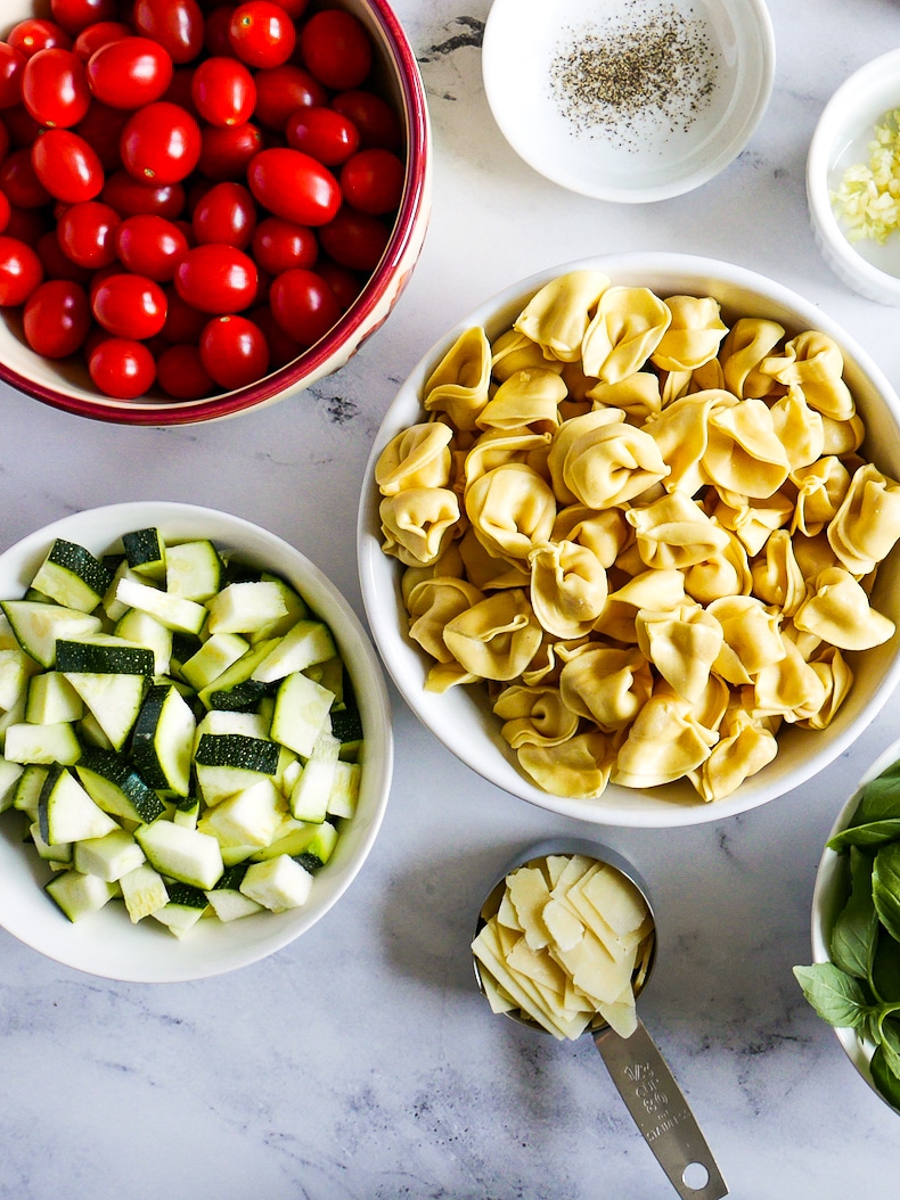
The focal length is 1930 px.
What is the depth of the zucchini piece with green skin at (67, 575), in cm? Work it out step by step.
Opposite edges: (40, 567), (101, 600)
Actual span ≈ 2.2 cm
Apparent span = √((101 - 40)² + (600 - 567)²) = 69 px
Distance from the camera = focal length × actual span / apparent span = 1930 × 2.2 / 69 = 61.5 cm
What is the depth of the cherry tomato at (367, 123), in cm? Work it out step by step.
Opposite edges: (349, 90), (395, 150)
Actual span ≈ 2.5 cm
Apparent span = √((395 - 349)² + (150 - 90)²) = 76 px
Distance from the camera = focal length × actual span / apparent span = 1930 × 2.5 / 76 = 63.5 cm
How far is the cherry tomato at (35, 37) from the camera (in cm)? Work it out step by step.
Opposite edges: (8, 43), (68, 34)
Actual span ≈ 1.9 cm
Apparent span = √((68 - 8)² + (43 - 34)²) = 61 px
Distance from the camera = focal length × actual span / apparent span = 1930 × 1.9 / 61 = 60.1 cm
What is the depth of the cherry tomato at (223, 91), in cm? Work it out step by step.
Opposite edges: (223, 56), (223, 126)
Actual span ≈ 2.2 cm
Apparent span = 126 - 56 = 70 px
Distance from the camera = focal length × actual span / apparent span = 1930 × 2.2 / 70 = 60.7 cm
